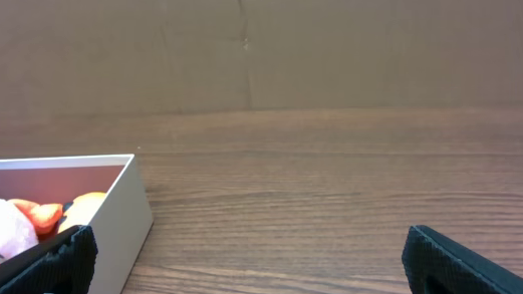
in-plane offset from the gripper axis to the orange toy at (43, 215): 0.22m to the left / 0.16m down
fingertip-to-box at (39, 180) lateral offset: 0.24m to the left
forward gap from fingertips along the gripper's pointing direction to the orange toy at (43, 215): 0.20m
